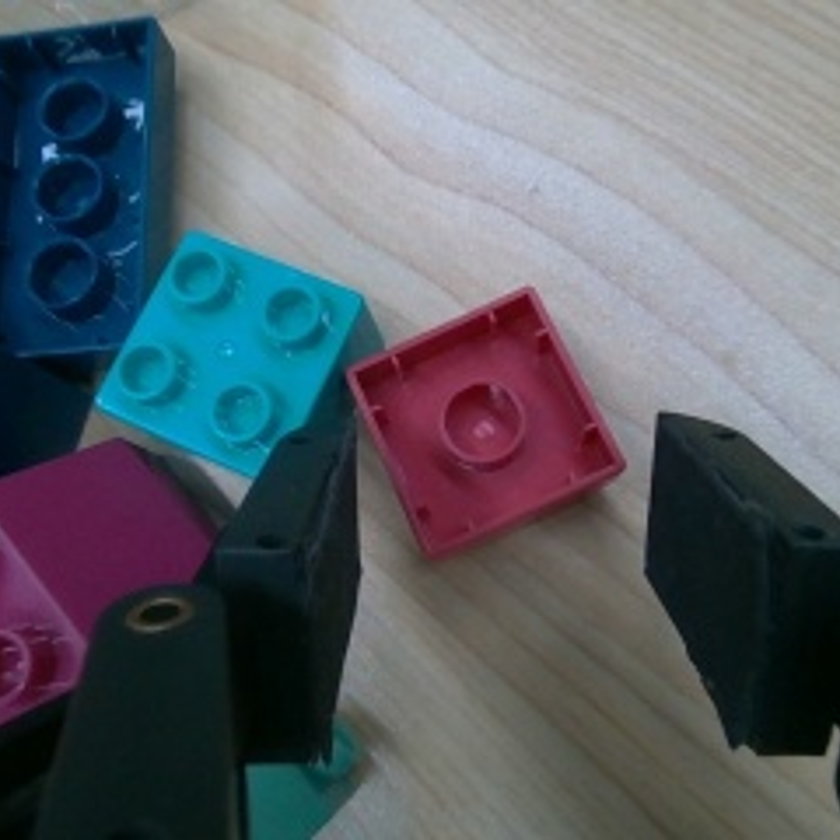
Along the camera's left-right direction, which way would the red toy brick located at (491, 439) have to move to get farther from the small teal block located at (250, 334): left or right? right
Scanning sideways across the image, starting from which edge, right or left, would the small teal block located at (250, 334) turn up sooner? left
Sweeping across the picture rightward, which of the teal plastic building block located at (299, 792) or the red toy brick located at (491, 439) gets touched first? the teal plastic building block
